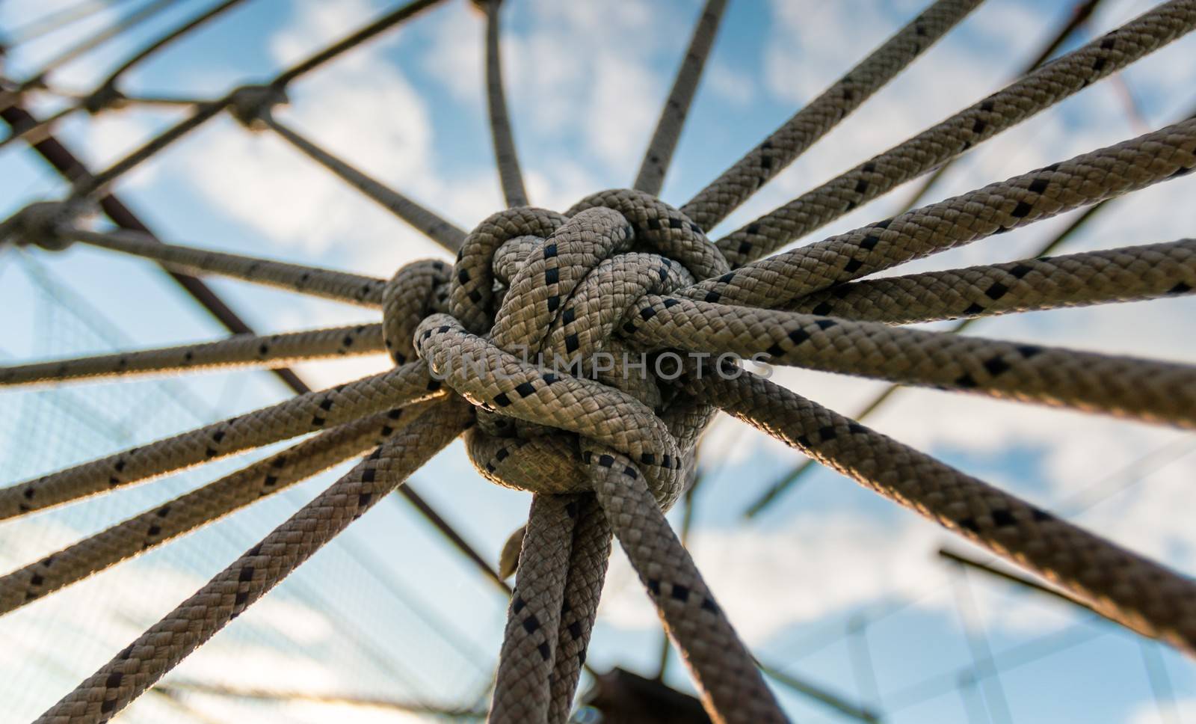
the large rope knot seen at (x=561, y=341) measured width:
11.1 cm
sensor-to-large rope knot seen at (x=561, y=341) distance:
35.3 cm
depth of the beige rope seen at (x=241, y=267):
50.8 cm
